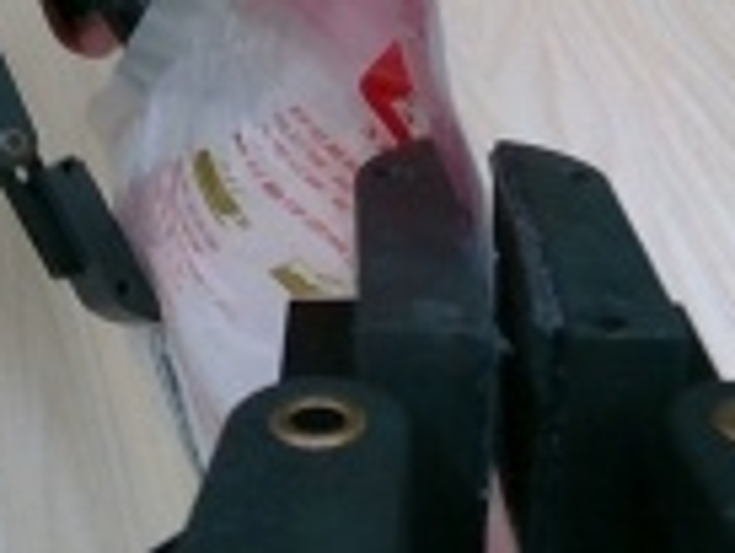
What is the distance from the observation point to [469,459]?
0.08 meters

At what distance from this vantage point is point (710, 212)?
0.37 m

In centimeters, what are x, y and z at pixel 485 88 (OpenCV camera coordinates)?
(4.1, -6.5, 39.7)

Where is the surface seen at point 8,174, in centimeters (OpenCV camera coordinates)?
(-7.2, -2.1, 23.2)

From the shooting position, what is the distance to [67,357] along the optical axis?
1.140ft

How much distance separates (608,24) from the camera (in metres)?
0.41

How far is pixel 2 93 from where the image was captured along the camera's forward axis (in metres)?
0.23

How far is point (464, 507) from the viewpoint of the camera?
0.08 m

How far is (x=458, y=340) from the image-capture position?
79 mm

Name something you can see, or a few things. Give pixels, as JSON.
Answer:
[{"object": "bag", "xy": [276, 120]}]

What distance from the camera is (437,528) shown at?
0.265ft
